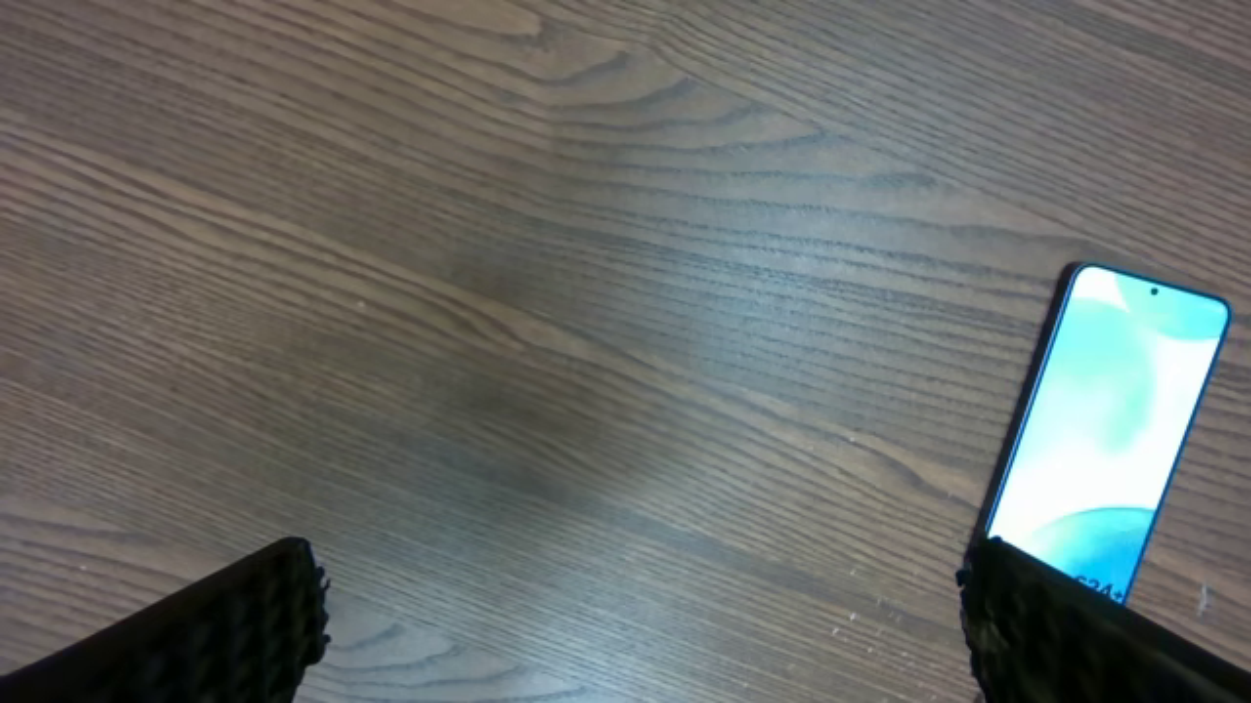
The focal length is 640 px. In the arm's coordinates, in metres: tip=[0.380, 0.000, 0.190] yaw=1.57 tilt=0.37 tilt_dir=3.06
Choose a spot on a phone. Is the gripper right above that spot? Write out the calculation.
Phone: pixel (1136, 329)
Where the gripper would land: (610, 388)
Gap right in the image ≈ 0.235 m
Gap up in the image ≈ 0.031 m
Image right, in the arm's axes = (cos(yaw), sin(yaw)) = (cos(1.57), sin(1.57)) = (0.001, 1.000)
Image up, in the arm's axes = (-sin(yaw), cos(yaw)) = (-1.000, 0.001)
Move = gap right * image right + gap up * image up = 0.235 * (0.001, 1.000) + 0.031 * (-1.000, 0.001) = (-0.031, 0.235) m
Goal = tip + move = (0.380, 0.000) + (-0.031, 0.235) = (0.349, 0.235) m
Length of the move = sqrt((-0.031)^2 + 0.235^2) = 0.237 m
Lined up (within 0.02 m)? 0.237 >= 0.02, so no
